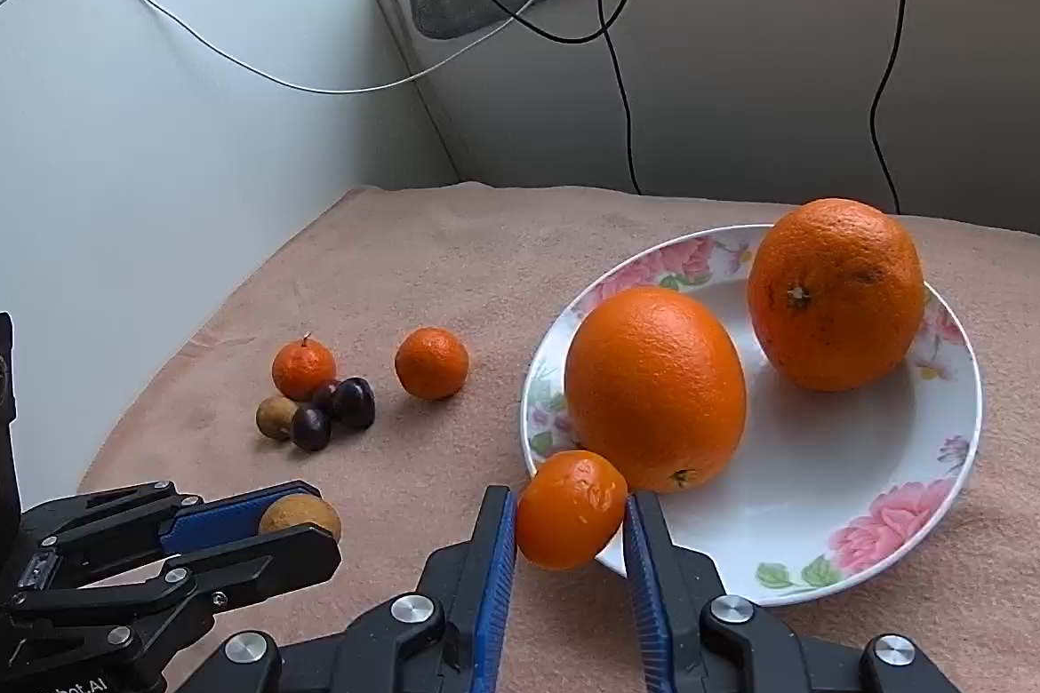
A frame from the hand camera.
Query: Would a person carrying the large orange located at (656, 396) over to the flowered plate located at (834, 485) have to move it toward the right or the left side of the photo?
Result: right
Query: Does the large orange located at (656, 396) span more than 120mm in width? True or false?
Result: False.
